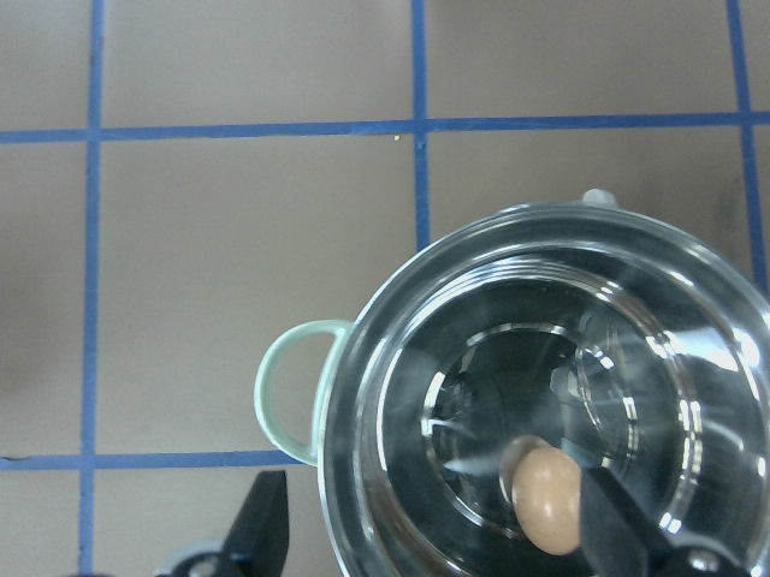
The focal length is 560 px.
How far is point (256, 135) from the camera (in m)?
0.41
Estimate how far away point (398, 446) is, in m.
0.33
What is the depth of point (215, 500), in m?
0.38
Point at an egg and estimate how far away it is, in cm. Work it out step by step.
Location: (546, 475)
Endpoints: (544, 550), (546, 447)
Size in pixels = sqrt((546 - 544)^2 + (550 - 447)^2) = 103 px
Physical size ≈ 5.5 cm
Distance from the camera = focal length * physical size / size in pixels = 560 * 5.5 / 103 = 29.9 cm
